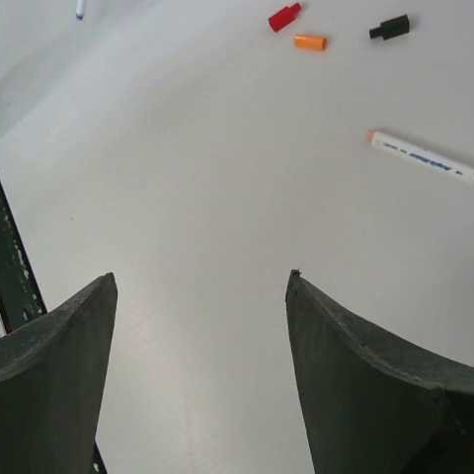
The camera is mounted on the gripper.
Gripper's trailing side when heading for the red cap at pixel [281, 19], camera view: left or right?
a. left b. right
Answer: a.
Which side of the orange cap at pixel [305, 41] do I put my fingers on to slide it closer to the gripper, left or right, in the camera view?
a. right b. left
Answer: a.
